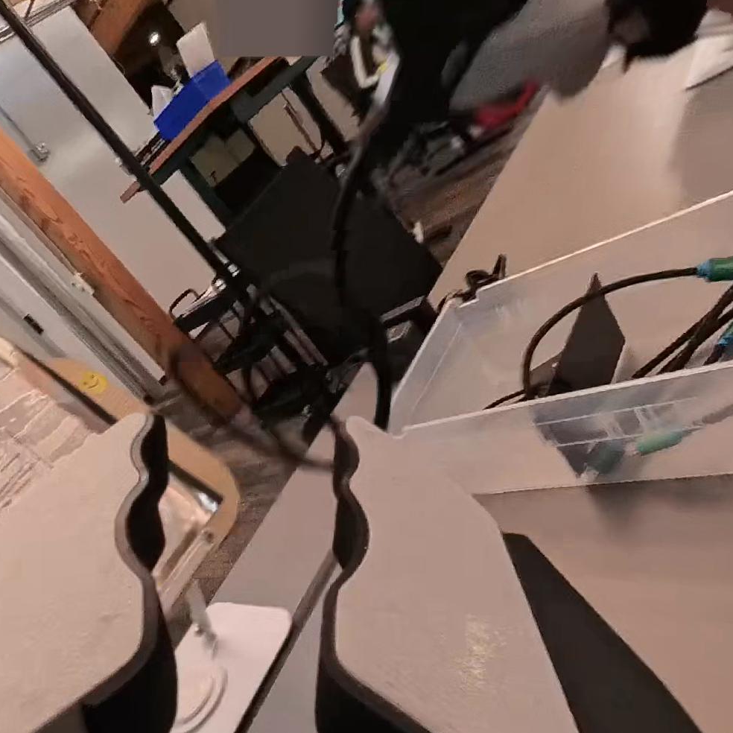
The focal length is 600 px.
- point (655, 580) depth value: 41.2cm
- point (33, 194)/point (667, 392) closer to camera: point (667, 392)
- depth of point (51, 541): 8.1cm
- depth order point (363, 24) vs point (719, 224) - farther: point (363, 24)
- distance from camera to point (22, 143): 490.0cm
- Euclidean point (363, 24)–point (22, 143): 295.2cm
